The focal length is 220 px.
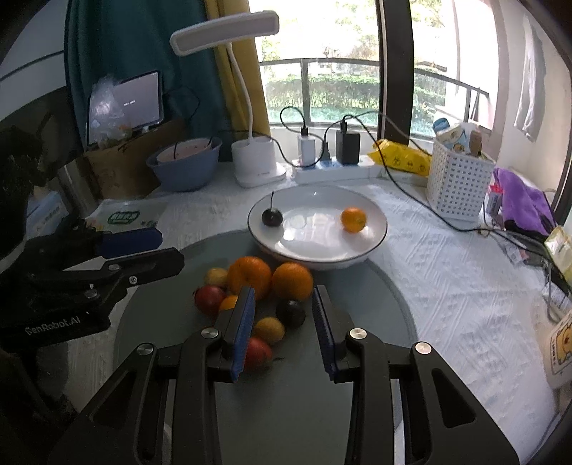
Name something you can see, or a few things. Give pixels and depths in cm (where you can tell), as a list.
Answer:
- small orange tangerine [353,219]: 26.7 cm
- small yellow fruit [269,329]: 17.0 cm
- round grey-green glass mat [375,315]
- stem [271,201]: 32.4 cm
- dark plum [290,313]: 17.8 cm
- red apple-like fruit [209,299]: 19.1 cm

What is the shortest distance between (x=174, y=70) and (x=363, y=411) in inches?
27.10

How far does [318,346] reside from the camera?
0.173 meters

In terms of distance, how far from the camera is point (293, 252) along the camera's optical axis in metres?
0.260

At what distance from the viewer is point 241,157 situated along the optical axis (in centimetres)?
42.1

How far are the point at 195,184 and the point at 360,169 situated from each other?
1.081ft

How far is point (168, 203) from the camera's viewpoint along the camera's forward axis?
0.389 meters

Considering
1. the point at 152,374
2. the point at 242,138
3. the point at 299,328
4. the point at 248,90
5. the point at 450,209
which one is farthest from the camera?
the point at 242,138

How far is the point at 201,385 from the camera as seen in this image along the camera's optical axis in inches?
2.06

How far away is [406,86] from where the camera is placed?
34.3 centimetres

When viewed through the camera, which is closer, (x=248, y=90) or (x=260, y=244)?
(x=260, y=244)

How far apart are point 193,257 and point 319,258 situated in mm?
159

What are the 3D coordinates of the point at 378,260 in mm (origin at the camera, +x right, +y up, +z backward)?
(116, -32, -247)

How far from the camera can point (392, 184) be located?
0.389 metres

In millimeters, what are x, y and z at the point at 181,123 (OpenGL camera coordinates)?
(-270, 296, -489)

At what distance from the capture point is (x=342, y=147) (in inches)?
15.33

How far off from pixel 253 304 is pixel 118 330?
0.200 metres

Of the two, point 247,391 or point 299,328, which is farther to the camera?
point 299,328
